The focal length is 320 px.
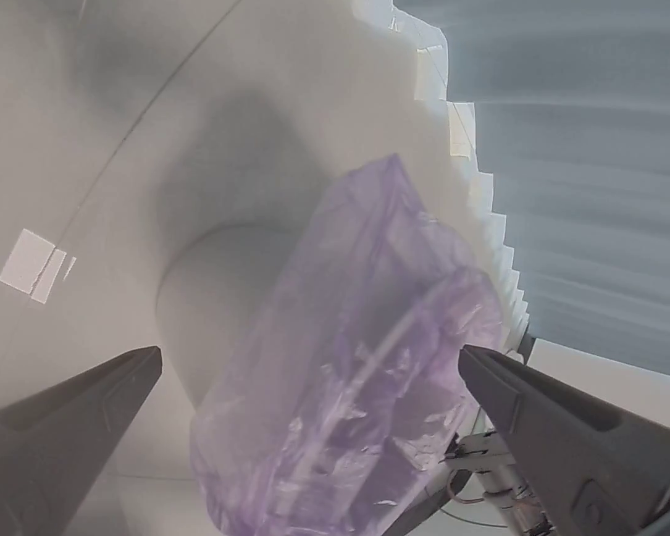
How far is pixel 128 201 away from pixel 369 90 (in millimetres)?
358

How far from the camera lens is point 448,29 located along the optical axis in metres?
0.450

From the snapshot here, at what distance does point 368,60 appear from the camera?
402 millimetres

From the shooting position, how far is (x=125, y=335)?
28.5 centimetres

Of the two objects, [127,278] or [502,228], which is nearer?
[127,278]

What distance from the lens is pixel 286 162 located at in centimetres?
35.9

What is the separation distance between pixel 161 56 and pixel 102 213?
15.4 cm

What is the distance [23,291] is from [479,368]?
12.79 inches

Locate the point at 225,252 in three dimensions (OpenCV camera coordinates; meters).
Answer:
(-0.112, -0.013, 0.318)

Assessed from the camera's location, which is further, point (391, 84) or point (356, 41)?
point (391, 84)

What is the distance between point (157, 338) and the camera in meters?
0.311

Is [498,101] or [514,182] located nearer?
[498,101]

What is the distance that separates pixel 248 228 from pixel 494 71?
476 mm

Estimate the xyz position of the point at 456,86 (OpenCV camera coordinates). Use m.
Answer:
(0.228, -0.317, 0.502)

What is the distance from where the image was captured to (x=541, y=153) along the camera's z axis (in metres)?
0.571

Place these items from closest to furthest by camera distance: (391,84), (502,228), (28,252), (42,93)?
(42,93), (28,252), (391,84), (502,228)

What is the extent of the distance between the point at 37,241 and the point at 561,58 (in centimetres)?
69.3

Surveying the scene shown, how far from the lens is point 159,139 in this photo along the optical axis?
24.9 centimetres

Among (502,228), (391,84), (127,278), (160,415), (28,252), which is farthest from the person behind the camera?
(502,228)

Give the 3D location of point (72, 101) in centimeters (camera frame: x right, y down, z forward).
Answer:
(-21.4, -12.6, 18.5)

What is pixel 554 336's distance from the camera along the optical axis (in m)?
1.696

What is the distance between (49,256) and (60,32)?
19.0cm

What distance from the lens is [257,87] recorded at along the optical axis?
0.301 meters
